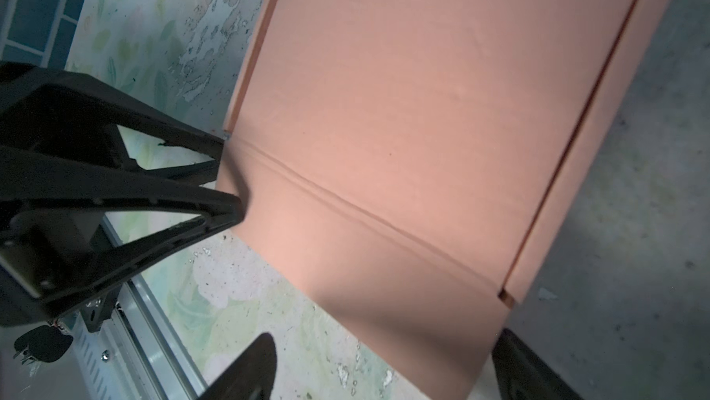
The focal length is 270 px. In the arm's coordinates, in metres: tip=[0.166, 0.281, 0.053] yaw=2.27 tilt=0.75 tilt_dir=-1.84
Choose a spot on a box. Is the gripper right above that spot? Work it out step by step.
Box: pixel (438, 70)
Going straight down, the gripper lands at: (380, 342)
Error right in the picture ≈ 0.026 m
Error up in the picture ≈ 0.088 m
Picture right, in the arm's axes = (cos(yaw), sin(yaw)) = (cos(2.27), sin(2.27)) = (-0.644, 0.765)
Picture up, in the arm's axes = (-sin(yaw), cos(yaw)) = (-0.765, -0.644)
Move = error right · picture right + error up · picture up = 0.026 · (-0.644, 0.765) + 0.088 · (-0.765, -0.644) = (-0.084, -0.037) m
New position = tip + move = (0.166, 0.281) + (-0.084, -0.037) = (0.082, 0.244) m
Length of the move = √((-0.084)² + (-0.037)²) = 0.092 m
Lined up (within 0.02 m)? 0.092 ≥ 0.02, so no
